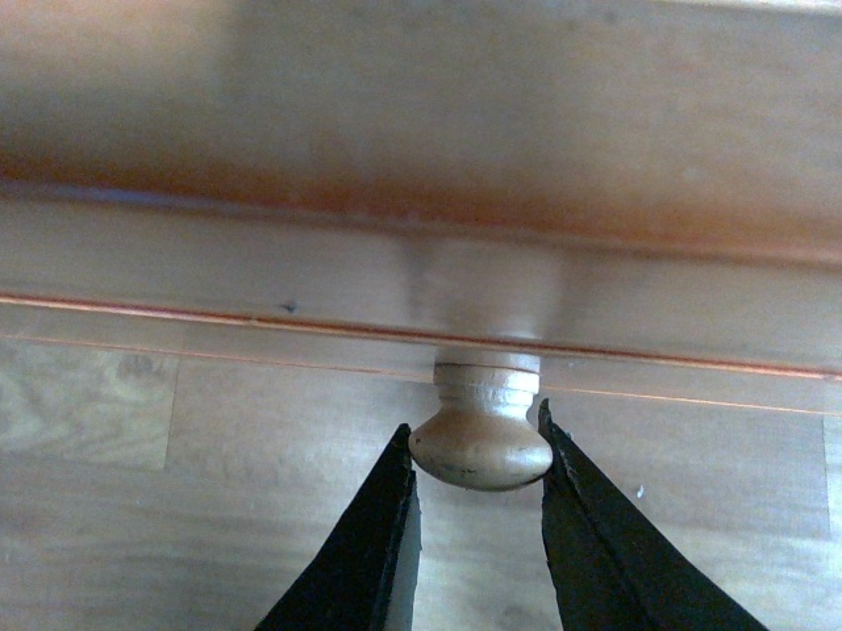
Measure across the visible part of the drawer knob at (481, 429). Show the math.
True size ≈ 2.0 cm
Edges: (478, 489), (486, 366)
Size in pixels = √((486 − 478)² + (489 − 366)²) = 123 px
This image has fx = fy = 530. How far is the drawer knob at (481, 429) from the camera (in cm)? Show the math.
Distance = focal length × true size / size in pixels = 530 × 2.0 / 123 = 8.6 cm
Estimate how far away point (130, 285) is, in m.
0.076
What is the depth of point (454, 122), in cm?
5.1
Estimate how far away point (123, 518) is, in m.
0.388
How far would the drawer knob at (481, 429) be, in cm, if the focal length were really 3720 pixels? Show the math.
Distance = focal length × true size / size in pixels = 3720 × 2.0 / 123 = 60.5 cm
